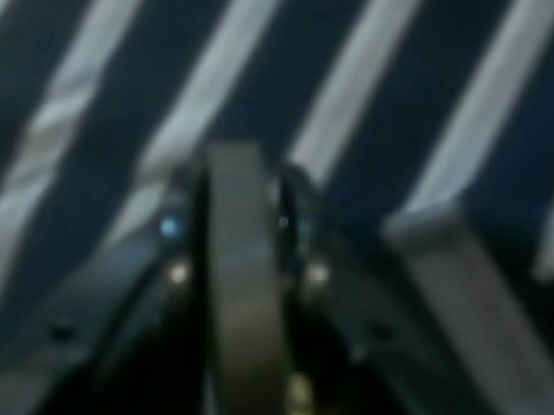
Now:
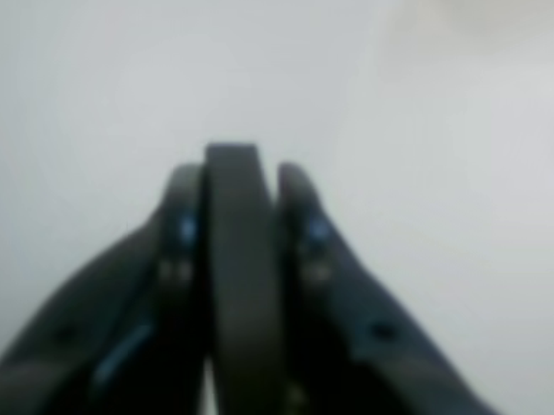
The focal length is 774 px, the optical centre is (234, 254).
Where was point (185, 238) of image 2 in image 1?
on the gripper
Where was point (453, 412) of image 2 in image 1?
on the gripper
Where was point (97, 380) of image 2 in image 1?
on the gripper
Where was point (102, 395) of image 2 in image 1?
on the gripper
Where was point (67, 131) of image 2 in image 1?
out of view
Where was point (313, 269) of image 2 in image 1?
on the gripper
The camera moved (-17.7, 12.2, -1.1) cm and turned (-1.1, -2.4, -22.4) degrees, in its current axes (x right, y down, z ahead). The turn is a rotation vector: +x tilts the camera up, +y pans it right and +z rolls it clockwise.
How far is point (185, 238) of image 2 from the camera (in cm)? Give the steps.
In image 1: it moves with the camera, so can't triangulate
Depth by eye: about 9.7 cm
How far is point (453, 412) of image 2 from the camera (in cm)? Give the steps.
In image 1: it moves with the camera, so can't triangulate
Depth by eye: about 7.1 cm
